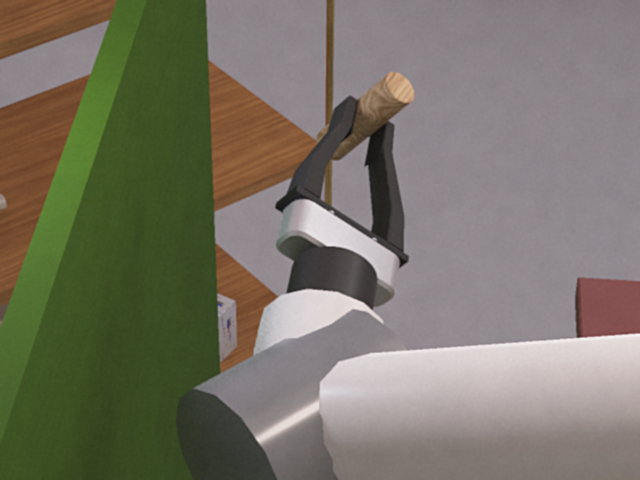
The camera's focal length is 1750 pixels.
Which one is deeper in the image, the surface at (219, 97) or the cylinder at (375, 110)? surface at (219, 97)
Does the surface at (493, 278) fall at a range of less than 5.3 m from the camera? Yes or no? yes
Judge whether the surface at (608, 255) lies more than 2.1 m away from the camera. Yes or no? yes
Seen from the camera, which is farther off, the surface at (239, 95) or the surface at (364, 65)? surface at (364, 65)
